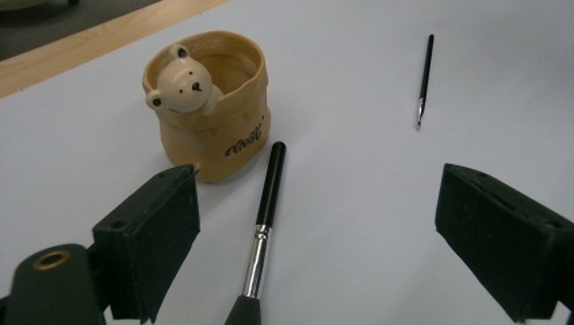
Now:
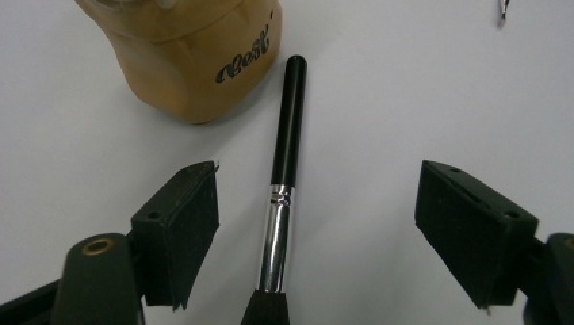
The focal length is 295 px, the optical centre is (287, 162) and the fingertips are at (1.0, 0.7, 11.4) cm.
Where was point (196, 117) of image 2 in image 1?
[208, 177]
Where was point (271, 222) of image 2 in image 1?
[253, 250]
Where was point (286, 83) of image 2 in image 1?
[271, 159]
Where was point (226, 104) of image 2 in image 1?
[229, 171]
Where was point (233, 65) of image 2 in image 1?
[237, 146]
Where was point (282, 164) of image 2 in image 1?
[264, 211]
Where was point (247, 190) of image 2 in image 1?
[238, 233]
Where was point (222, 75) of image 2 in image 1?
[229, 151]
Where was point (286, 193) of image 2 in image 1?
[265, 231]
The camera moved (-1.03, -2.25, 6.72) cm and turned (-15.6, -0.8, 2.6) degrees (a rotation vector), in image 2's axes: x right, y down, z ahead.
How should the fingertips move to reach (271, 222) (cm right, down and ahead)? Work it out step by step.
Same point in image 1: (253, 250)
Lens distortion: small
With the camera's turn undone = (253, 250) rotated by (15.6, 0.8, -2.6) degrees = (261, 168)
Parallax in y = 168 - 222 = -54 px
Pixels from centre = 168 - 162 = 6 px
Depth = (focal length * move down - pixels from centre * move ahead) / parallax = (295 * (-2.25) - 6 * 6.72) / (-54) = (-663.75 - 40.32) / (-54) = -704.07 / (-54) = 13.0 cm
Right of the camera = (x - centre x) * depth / focal length = (271 - 287) * 13.0 / 295 = -0.7 cm
Down from the camera = (y - centre y) * depth / focal length = (222 - 162) * 13.0 / 295 = 2.6 cm
From the fingertips = (right, down, depth) - fingertips = (-0.7, 2.6, 13.0) - (1.0, 0.7, 11.4) = (-1.7, 1.9, 1.6) cm
Between the fingers? no
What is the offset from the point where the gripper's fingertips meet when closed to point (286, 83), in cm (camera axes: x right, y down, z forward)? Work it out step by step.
Same point in image 1: (271, 159)
Lens distortion: small
With the camera's turn undone = (271, 159) rotated by (15.6, 0.8, -2.6) degrees = (273, 77)
Parallax in x = 273 - 286 = -13 px
Pixels from centre = 273 - 287 = -14 px
Depth = (focal length * move right - pixels from centre * move ahead) / parallax = (295 * (-1.03) - (-14) * 6.72) / (-13) = (-303.85 - (-94.08)) / (-13) = -209.77 / (-13) = 16.1 cm
Right of the camera = (x - centre x) * depth / focal length = (286 - 287) * 16.1 / 295 = -0.1 cm
Down from the camera = (y - centre y) * depth / focal length = (83 - 162) * 16.1 / 295 = -4.3 cm
From the fingertips = (right, down, depth) - fingertips = (-0.1, -4.3, 16.1) - (1.0, 0.7, 11.4) = (-1.1, -5.0, 4.7) cm
Between the fingers? no
